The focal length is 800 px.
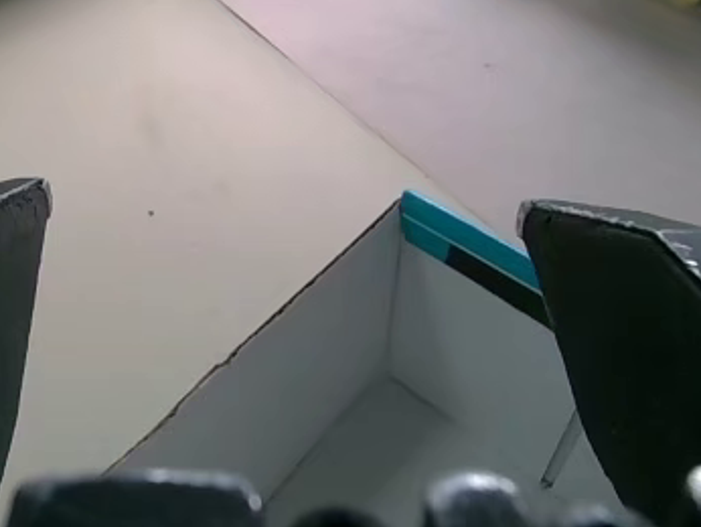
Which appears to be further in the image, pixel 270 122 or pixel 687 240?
pixel 270 122

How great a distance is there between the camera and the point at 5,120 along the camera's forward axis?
36.4 cm

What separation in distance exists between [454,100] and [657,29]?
12.3cm

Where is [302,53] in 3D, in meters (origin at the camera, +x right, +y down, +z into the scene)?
(-0.024, -0.108, 0.407)

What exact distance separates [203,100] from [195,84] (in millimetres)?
14

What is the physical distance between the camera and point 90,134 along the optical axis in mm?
360

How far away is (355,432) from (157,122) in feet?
0.580

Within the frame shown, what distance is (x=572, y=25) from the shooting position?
1.407 feet

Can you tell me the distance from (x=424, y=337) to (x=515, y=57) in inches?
8.01

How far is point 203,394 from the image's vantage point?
198 mm

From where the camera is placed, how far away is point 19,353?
0.086 meters

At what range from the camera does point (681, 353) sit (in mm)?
77

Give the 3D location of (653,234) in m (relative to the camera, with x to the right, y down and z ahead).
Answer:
(0.028, -0.003, 0.080)

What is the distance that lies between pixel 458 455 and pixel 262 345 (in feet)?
0.314

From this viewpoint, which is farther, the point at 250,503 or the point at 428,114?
the point at 428,114

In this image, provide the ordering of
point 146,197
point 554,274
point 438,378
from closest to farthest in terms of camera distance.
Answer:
point 554,274 < point 438,378 < point 146,197

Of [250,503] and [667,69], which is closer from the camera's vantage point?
[250,503]

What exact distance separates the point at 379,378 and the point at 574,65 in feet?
0.676

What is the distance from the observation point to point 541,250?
4.10 inches

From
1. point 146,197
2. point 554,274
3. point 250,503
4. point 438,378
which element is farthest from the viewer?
point 146,197

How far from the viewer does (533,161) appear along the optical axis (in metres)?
0.361

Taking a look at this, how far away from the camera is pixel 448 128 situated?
374 millimetres

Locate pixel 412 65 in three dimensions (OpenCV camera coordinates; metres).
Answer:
(0.031, -0.099, 0.404)
